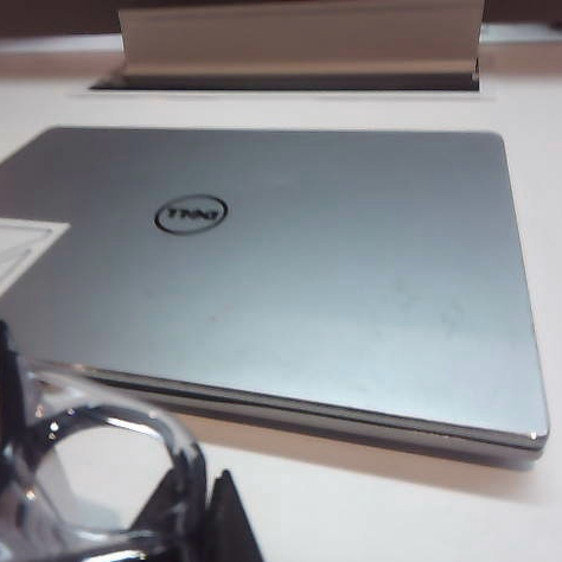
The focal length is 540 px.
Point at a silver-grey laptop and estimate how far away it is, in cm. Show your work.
Position in the image: (312, 281)
Opposite edges: (10, 289), (528, 295)
Apparent size = √((528 - 10)² + (295 - 289)²) = 518 px
Physical size ≈ 22.6 cm
Depth = focal length · physical size / apparent size = 540 · 22.6 / 518 = 23.6 cm
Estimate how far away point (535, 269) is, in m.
0.258
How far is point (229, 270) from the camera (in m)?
0.248
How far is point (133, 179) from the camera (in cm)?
33.2
